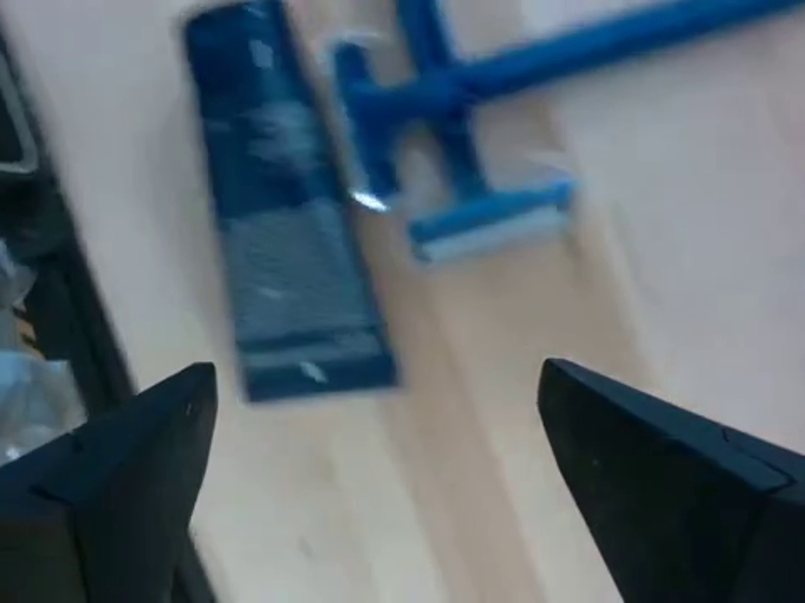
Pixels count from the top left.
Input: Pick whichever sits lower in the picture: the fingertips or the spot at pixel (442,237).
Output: In the picture, the fingertips appear lower than the spot at pixel (442,237).
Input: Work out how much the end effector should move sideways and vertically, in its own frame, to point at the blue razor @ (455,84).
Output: In gripper coordinates, pointing the fingers straight at the blue razor @ (455,84) calls for a shift of 1.6 centimeters right and 5.8 centimeters up.
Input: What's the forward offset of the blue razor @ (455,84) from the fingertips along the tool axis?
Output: The forward offset of the blue razor @ (455,84) from the gripper's fingertips along the gripper's pointing direction is 3.9 centimeters.
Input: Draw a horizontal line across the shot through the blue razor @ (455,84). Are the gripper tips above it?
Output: No.
